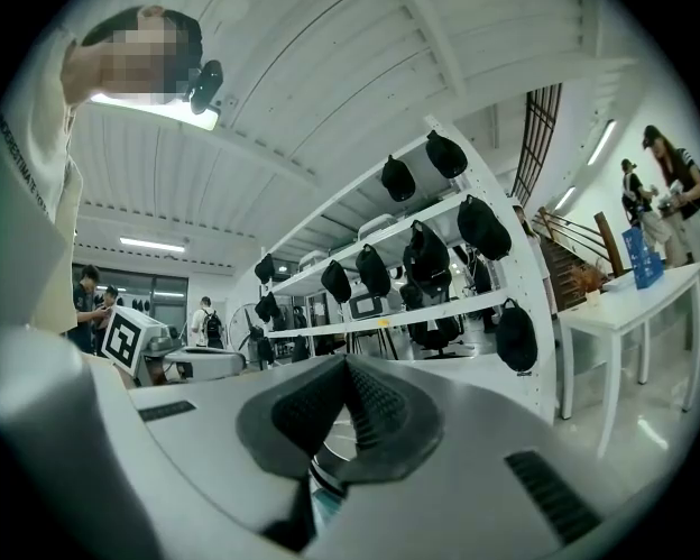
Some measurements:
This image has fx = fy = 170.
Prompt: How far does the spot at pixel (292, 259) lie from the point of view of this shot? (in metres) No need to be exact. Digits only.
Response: 2.02

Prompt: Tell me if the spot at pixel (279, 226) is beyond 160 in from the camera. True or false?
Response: false

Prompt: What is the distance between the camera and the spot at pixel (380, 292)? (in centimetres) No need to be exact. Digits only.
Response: 81

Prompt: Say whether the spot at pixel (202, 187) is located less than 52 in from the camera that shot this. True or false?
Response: false

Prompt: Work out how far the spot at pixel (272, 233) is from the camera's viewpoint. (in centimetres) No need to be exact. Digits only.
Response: 318

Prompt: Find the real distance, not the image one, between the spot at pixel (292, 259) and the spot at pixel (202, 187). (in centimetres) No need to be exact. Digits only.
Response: 164

